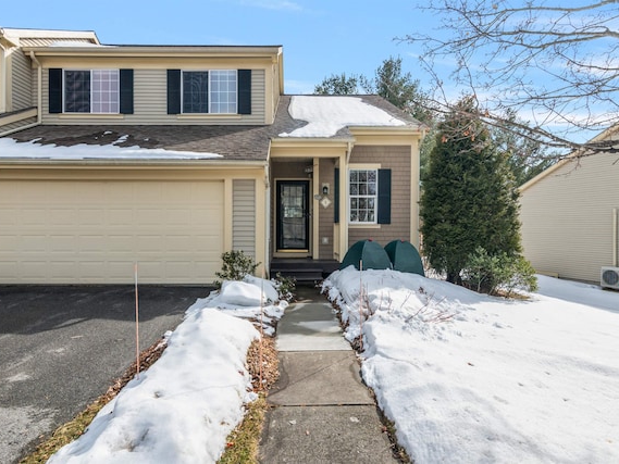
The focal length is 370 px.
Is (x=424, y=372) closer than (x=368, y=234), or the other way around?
(x=424, y=372)

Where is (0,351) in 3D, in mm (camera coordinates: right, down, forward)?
(-3508, 1358, 4109)

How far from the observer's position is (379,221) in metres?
9.97

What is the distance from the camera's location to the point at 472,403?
2.93m

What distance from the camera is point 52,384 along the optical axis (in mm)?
3368

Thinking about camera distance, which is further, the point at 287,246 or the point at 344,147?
the point at 287,246

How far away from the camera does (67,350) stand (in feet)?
13.8

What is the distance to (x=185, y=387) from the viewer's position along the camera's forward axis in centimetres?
290

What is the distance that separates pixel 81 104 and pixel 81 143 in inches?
90.3

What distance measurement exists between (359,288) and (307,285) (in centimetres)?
252

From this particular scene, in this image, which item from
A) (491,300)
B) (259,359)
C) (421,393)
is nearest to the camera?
(421,393)

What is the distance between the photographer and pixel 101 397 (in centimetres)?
316

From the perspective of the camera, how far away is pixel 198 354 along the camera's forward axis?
345cm

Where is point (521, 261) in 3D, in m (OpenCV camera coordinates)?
(4.72, 0.65, 8.47)

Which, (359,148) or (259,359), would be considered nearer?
(259,359)

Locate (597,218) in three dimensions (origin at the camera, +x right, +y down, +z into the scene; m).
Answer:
(11.14, -0.51, 14.80)

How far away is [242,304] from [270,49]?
266 inches

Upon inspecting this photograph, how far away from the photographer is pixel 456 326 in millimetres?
5316

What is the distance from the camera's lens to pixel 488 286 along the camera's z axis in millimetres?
8280

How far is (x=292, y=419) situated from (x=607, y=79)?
3.89 metres

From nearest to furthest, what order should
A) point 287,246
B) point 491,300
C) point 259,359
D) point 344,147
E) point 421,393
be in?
point 421,393
point 259,359
point 491,300
point 344,147
point 287,246

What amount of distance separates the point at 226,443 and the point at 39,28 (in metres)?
12.9

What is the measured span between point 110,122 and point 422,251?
8638 millimetres
